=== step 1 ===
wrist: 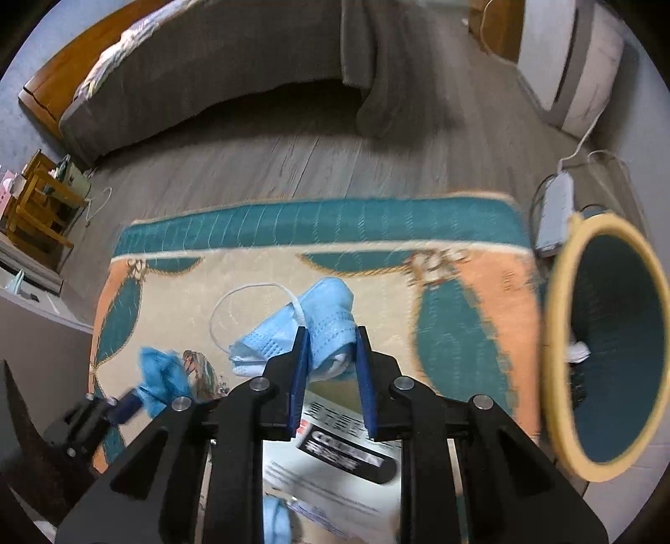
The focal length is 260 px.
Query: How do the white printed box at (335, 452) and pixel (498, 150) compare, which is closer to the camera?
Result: white printed box at (335, 452)
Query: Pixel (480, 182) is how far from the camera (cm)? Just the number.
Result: 47.4
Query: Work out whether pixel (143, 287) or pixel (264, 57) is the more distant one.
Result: pixel (264, 57)
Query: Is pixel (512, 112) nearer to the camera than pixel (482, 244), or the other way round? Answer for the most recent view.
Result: pixel (482, 244)
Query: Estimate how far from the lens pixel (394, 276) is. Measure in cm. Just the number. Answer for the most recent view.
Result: 18.8
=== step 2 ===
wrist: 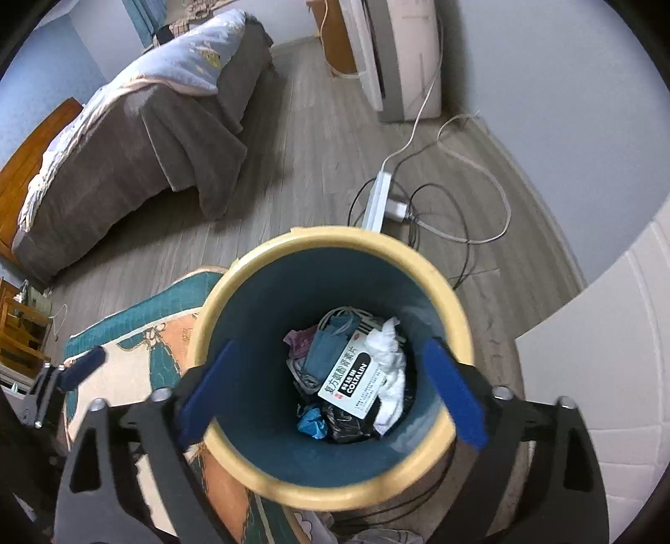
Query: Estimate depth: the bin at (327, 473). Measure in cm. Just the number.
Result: 18.2
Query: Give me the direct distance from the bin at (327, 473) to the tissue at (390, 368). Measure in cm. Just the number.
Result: 15.5
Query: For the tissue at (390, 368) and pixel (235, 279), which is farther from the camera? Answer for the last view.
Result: tissue at (390, 368)
